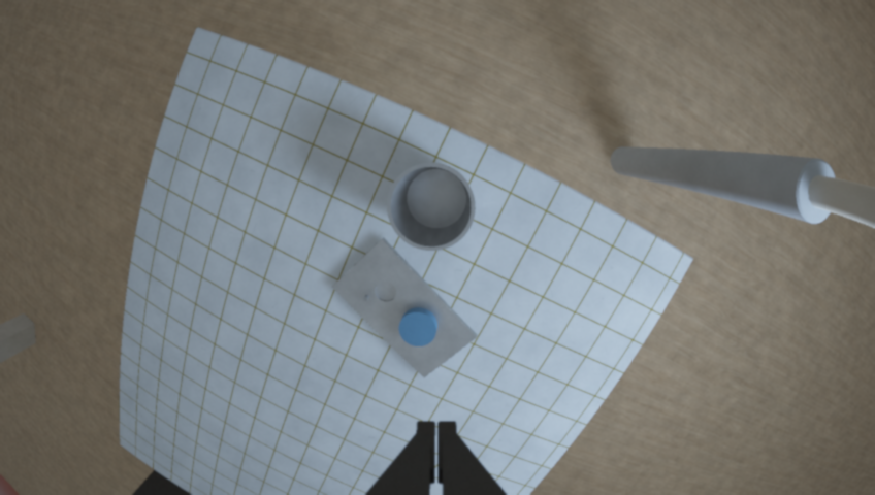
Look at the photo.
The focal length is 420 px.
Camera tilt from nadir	14 degrees
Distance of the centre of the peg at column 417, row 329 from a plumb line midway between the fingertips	12 cm
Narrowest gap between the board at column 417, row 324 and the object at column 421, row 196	4 cm
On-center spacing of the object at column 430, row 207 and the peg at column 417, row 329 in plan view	15 cm
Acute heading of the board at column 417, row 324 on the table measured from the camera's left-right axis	47 degrees
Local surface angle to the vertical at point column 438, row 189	90 degrees
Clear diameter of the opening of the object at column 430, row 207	8 cm
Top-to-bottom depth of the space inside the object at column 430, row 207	7 cm
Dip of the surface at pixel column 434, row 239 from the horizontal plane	86 degrees
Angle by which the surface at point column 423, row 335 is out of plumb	90 degrees
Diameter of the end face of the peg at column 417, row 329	4 cm
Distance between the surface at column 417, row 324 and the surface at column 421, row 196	15 cm
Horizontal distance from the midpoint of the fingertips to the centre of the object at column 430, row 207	5 cm
